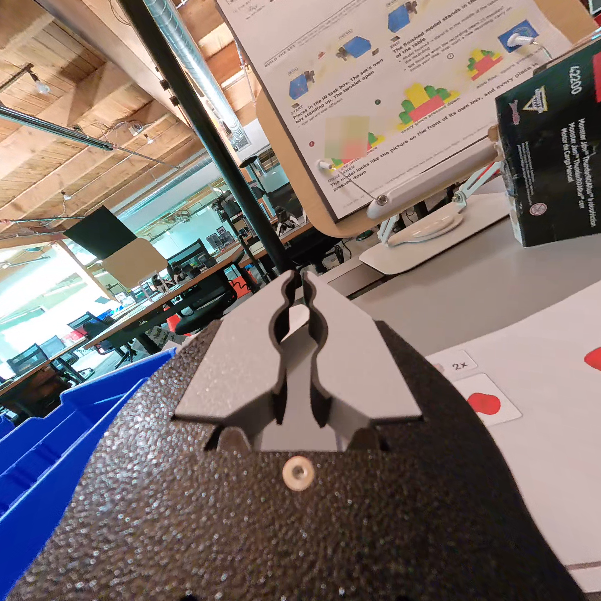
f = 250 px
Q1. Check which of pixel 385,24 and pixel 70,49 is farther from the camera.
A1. Pixel 70,49.

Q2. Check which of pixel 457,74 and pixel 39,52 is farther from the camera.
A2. Pixel 39,52.

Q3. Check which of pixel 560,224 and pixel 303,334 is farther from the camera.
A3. Pixel 303,334.

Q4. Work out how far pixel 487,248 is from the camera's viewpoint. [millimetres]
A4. Roughly 287mm.

